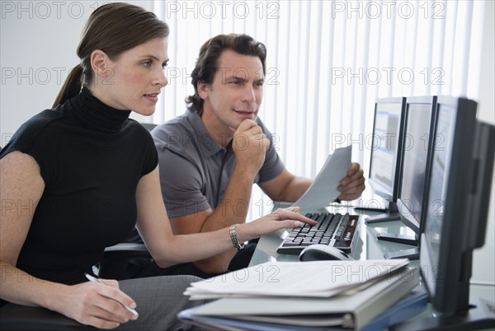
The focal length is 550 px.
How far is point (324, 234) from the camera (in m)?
1.534
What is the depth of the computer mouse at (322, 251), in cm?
122.1
